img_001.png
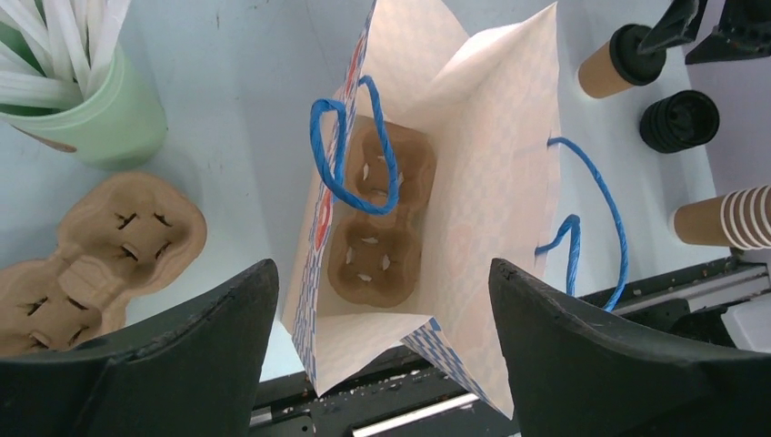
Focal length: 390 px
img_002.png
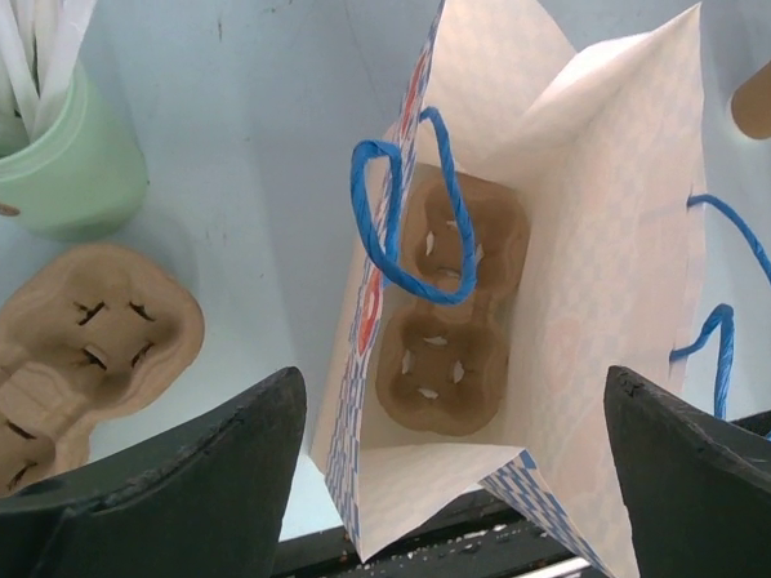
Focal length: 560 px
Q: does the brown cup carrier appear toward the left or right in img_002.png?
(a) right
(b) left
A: b
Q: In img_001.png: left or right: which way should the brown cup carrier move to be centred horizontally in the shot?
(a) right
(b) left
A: a
